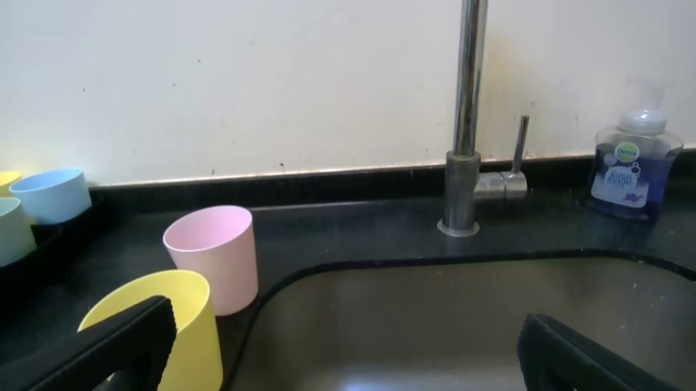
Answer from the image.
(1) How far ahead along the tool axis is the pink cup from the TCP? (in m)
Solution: 0.163 m or so.
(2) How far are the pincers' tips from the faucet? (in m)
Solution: Looks like 0.322 m.
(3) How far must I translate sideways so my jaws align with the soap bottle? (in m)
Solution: Approximately 0.317 m right.
